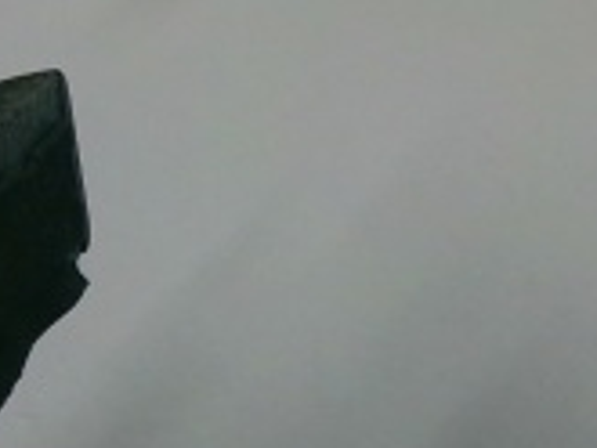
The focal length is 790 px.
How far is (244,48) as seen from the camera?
22.1cm

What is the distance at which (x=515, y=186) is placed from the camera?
0.170 meters

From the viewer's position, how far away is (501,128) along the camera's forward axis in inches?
7.13

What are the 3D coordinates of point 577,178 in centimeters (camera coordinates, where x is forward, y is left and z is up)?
(16.7, -6.1, 1.0)

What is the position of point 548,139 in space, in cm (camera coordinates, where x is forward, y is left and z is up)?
(17.6, -5.8, 2.0)

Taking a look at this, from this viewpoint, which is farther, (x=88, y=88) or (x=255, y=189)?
(x=88, y=88)

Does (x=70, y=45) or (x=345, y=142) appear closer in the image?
(x=345, y=142)

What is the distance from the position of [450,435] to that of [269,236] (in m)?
0.060

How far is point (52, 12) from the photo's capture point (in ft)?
0.835

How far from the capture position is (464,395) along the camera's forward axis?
14.3 centimetres

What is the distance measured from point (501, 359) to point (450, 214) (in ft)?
0.118

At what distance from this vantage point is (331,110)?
0.198 meters

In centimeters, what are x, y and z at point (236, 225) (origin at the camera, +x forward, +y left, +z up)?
(18.1, 1.3, 0.0)

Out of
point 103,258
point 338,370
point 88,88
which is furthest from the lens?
point 88,88

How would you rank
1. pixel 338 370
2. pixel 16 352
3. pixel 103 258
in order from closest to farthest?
pixel 16 352, pixel 338 370, pixel 103 258

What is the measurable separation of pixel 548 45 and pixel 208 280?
105mm

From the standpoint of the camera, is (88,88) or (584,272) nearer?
(584,272)

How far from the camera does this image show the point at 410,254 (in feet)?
0.541

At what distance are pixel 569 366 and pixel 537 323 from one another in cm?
1.1

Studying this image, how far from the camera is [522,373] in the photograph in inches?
5.63

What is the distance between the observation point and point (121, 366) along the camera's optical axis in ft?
0.539

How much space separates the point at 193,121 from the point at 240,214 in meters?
0.037

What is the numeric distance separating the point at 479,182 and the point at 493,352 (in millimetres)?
42
